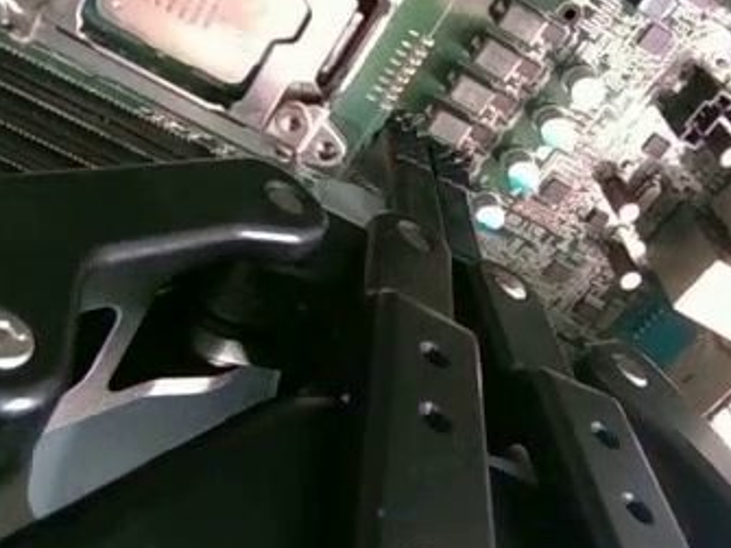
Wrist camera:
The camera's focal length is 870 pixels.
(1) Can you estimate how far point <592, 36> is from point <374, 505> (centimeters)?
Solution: 16.7 cm
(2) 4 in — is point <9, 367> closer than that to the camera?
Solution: yes
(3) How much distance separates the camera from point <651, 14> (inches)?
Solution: 7.4 in
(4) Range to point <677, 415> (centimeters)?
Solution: 11.2 cm
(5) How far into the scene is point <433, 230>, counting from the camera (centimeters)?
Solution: 12.7 cm
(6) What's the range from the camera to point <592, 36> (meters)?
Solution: 0.208 m
